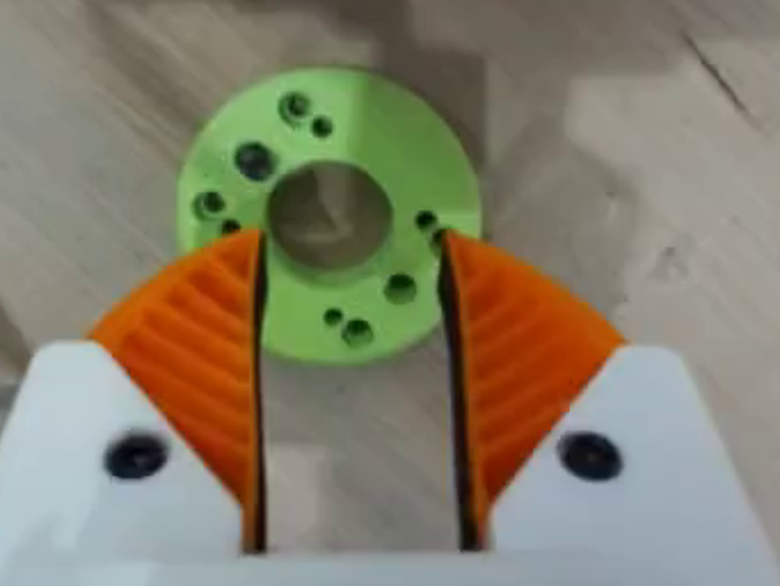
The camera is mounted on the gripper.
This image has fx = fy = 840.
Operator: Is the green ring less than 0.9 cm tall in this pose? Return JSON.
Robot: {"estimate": false}
